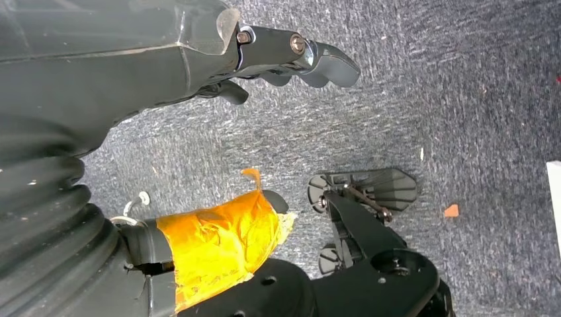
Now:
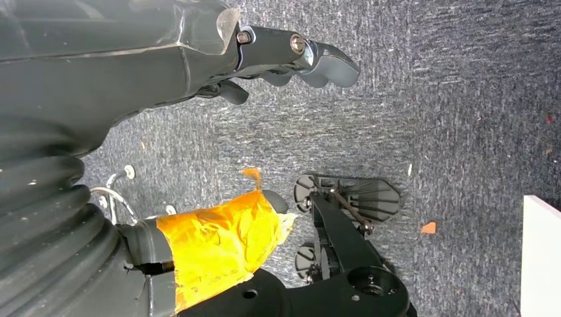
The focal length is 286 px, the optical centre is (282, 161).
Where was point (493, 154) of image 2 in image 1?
[505, 125]
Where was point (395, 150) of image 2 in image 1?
[403, 136]
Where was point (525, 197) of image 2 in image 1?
[548, 164]
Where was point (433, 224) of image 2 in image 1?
[455, 206]
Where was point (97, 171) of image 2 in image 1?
[113, 202]
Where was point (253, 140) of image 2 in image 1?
[260, 148]
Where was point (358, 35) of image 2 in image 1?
[349, 28]
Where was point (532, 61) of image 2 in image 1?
[530, 24]
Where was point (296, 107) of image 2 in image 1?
[298, 109]
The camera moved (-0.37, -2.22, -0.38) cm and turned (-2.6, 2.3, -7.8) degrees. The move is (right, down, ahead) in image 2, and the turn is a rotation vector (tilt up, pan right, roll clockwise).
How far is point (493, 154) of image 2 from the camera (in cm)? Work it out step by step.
In image 1: (505, 125)
Lens distortion: small
Without the rotation = (505, 125) rotated by (2.6, -2.3, 7.8) degrees = (492, 142)
Disparity in y = 142 - 154 = -12 px
Pixels from centre = 142 - 161 = -19 px
Depth = (focal length * move down - pixels from centre * move ahead) / disparity = (286 * (-2.22) - (-19) * (-0.38)) / (-12) = (-634.92 - 7.22) / (-12) = -642.14 / (-12) = 53.5 cm
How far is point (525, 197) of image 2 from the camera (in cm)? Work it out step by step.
In image 1: (548, 164)
Lens distortion: small
Without the rotation = (548, 164) rotated by (2.6, -2.3, 7.8) degrees = (525, 185)
Disparity in y = 185 - 197 = -12 px
Pixels from centre = 185 - 161 = 24 px
Depth = (focal length * move down - pixels from centre * move ahead) / disparity = (286 * (-2.22) - 24 * (-0.38)) / (-12) = (-634.92 - (-9.12)) / (-12) = -625.8 / (-12) = 52.1 cm
